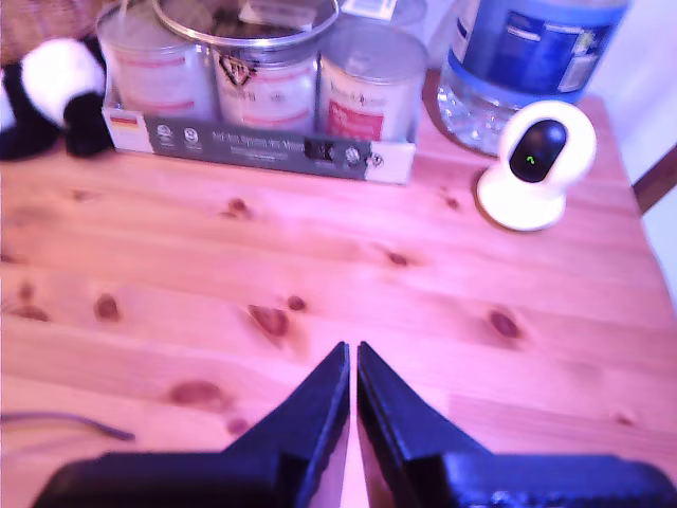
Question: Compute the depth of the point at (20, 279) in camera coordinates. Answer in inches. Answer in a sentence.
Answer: I'd estimate 15.6 inches.

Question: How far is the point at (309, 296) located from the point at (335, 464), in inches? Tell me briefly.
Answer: About 12.2 inches, straight-line.

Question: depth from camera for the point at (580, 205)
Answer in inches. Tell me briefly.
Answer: 20.4 inches or so.

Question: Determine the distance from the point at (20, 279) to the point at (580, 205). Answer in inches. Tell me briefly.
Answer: approx 21.2 inches

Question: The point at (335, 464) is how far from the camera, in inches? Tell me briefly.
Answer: About 4.1 inches.

